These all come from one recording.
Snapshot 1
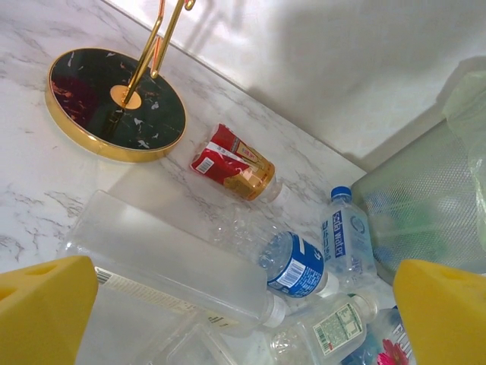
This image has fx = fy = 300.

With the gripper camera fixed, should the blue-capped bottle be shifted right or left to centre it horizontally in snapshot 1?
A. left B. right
A
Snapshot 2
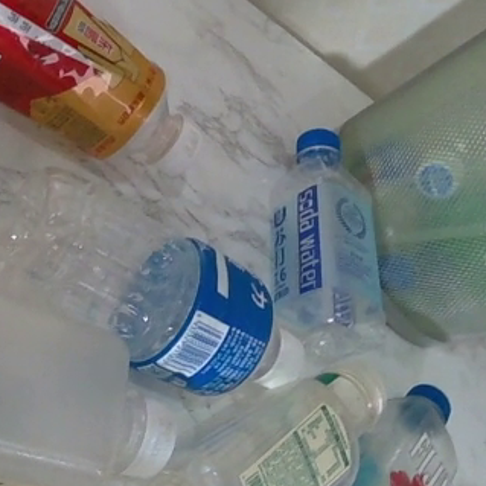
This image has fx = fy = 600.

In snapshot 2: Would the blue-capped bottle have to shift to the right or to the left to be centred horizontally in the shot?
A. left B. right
A
